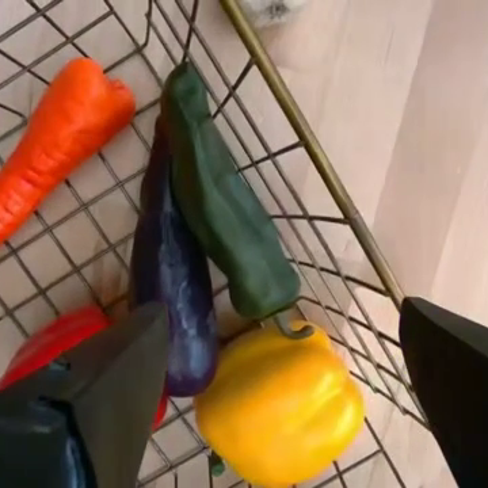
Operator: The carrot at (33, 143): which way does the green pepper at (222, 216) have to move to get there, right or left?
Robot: left
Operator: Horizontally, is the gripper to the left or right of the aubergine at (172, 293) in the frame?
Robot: right
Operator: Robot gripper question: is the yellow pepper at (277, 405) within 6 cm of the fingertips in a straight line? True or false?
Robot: false
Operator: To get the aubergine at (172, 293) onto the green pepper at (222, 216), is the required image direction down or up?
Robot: up
